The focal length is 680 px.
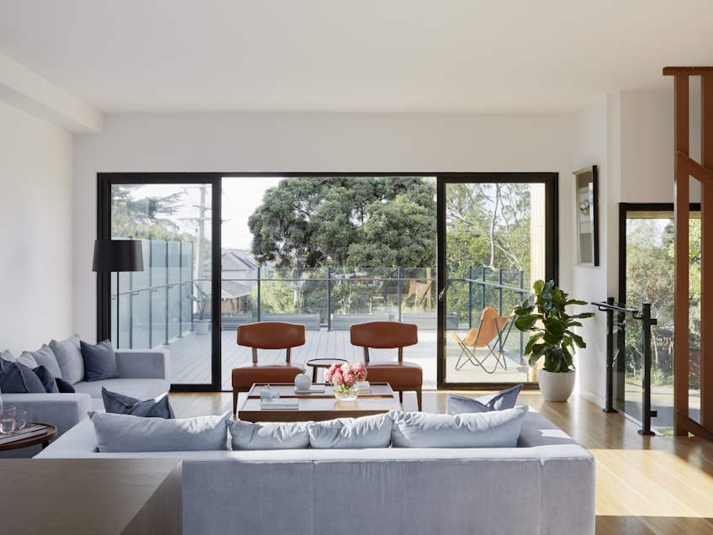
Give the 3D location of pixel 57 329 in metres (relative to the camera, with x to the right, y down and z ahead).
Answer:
(-2.94, 0.61, 6.66)

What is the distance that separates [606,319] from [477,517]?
3918 mm

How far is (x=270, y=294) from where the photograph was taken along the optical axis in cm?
840

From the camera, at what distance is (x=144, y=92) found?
605 cm

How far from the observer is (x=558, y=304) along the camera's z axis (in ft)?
21.2

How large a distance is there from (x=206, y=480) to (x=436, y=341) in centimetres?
474

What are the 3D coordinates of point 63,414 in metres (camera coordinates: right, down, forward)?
(-1.79, 0.90, 4.14)

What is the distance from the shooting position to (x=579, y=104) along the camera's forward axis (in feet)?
22.0

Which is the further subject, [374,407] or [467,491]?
[374,407]

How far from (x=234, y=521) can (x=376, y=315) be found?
6009mm

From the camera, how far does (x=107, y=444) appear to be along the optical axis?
2.89 metres

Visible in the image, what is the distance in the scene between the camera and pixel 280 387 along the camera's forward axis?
5.42 meters

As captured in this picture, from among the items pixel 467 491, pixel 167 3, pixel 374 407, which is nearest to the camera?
pixel 467 491

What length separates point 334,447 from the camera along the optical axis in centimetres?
295

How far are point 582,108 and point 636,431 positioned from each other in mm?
3215

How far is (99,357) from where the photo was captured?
571cm

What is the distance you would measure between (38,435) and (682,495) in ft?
12.0

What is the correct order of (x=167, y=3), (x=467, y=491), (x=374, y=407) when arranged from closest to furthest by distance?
(x=467, y=491)
(x=167, y=3)
(x=374, y=407)

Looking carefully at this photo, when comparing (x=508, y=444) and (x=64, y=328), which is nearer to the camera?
(x=508, y=444)

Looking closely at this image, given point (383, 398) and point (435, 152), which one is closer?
point (383, 398)

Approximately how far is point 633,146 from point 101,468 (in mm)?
6188

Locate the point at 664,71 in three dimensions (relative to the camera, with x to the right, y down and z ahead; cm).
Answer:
(242, -154, 535)

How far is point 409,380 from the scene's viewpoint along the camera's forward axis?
19.7 ft
